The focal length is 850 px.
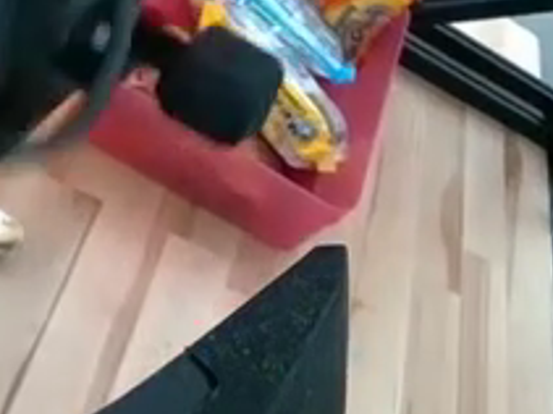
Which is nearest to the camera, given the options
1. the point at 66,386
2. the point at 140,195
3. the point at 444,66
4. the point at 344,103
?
the point at 66,386

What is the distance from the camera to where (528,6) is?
0.698 m

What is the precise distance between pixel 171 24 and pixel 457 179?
279 millimetres

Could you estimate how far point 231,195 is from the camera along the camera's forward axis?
545 mm

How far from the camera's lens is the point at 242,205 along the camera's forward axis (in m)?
0.551

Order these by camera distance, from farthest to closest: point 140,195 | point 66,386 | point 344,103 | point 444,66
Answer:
1. point 444,66
2. point 344,103
3. point 140,195
4. point 66,386

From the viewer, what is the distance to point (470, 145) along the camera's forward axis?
75.0 cm

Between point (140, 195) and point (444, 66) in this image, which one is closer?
point (140, 195)

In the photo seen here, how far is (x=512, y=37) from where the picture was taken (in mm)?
877

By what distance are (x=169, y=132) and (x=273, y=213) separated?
0.274ft

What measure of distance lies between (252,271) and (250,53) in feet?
0.736

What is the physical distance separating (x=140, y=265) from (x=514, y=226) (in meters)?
0.345

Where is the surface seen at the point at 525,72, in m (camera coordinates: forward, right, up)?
(0.821, 0.250, 0.135)

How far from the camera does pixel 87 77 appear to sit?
344mm

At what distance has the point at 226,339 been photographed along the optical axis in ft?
0.263

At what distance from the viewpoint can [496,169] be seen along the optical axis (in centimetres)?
74.7

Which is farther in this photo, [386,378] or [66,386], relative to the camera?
[386,378]

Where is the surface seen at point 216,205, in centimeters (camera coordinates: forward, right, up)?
(55.9, -3.7, 0.2)

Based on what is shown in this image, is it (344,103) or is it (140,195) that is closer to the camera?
(140,195)

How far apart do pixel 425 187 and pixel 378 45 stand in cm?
12.4

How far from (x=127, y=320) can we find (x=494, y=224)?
0.340 meters

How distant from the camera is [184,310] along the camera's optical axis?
0.517 m

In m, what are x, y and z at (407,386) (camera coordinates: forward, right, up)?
(0.565, 0.088, -0.117)
